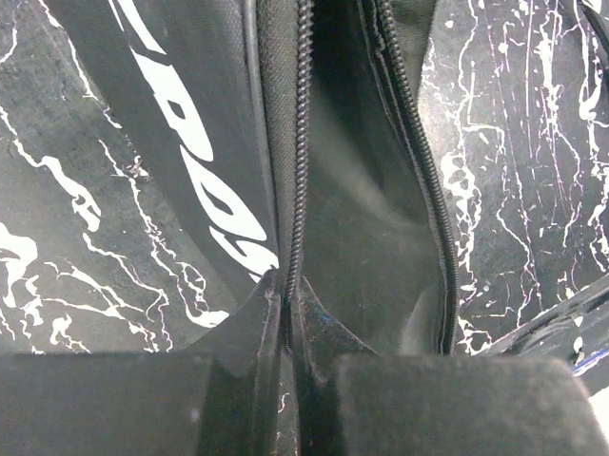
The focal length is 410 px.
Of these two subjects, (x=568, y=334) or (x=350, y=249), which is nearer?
(x=350, y=249)

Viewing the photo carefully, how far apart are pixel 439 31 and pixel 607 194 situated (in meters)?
0.232

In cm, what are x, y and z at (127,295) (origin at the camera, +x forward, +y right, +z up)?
(28.0, -12.2, -4.7)

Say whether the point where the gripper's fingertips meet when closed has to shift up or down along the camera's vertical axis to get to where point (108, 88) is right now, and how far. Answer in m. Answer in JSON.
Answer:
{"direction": "up", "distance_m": 0.097}

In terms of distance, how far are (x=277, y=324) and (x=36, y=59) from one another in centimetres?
22.2

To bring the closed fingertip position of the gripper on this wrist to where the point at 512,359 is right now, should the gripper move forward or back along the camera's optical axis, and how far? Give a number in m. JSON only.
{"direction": "back", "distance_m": 0.115}

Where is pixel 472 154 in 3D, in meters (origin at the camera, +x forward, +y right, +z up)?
(0.325, 0.130, 0.057)

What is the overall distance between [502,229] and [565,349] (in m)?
0.187

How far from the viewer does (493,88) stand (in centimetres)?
31.2

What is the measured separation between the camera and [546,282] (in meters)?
0.396

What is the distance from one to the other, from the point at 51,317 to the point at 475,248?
330 mm

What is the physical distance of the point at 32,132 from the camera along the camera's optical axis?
0.231m

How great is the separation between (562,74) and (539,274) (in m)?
0.176

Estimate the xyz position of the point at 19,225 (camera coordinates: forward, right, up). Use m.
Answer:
(0.246, -0.175, 0.001)

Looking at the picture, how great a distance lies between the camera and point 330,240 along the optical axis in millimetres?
225

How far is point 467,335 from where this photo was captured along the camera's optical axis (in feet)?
1.274

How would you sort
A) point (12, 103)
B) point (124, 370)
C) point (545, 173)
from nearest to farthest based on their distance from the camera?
point (124, 370) → point (12, 103) → point (545, 173)

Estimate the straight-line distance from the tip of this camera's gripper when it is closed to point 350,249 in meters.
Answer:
0.087

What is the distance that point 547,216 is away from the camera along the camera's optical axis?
369 mm

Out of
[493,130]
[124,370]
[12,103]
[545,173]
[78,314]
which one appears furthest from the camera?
[545,173]

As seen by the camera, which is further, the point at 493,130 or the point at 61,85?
the point at 493,130

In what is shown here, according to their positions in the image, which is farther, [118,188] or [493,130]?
[493,130]

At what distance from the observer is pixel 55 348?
0.908ft

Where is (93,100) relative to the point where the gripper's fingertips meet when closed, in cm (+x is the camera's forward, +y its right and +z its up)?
(8.6, -11.6, 9.4)

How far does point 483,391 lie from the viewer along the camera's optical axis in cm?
3.2

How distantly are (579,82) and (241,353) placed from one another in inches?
14.58

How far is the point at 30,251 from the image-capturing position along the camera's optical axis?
252 millimetres
